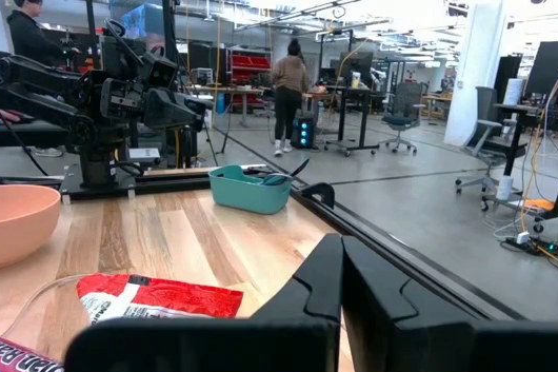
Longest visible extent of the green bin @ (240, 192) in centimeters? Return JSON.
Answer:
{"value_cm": 15.4}
